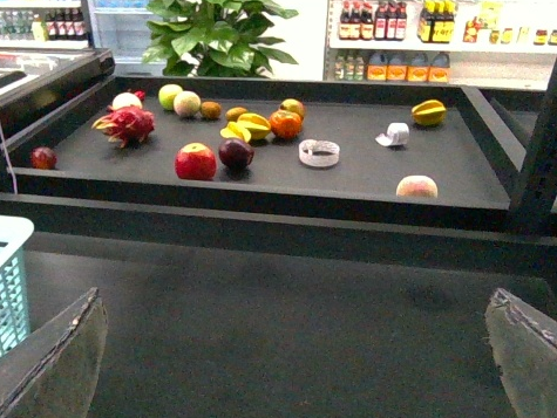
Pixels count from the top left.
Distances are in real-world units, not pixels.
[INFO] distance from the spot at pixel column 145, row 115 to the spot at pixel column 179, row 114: 0.17 metres
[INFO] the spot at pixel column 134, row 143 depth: 1.21 metres
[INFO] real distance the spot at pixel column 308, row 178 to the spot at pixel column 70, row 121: 0.69 metres
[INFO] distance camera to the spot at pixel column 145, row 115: 1.22 metres
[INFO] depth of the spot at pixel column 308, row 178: 1.08 metres
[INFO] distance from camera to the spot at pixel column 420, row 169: 1.12 metres
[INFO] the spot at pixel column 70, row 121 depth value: 1.26 metres
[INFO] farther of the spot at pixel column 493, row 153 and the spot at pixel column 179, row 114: the spot at pixel column 179, row 114
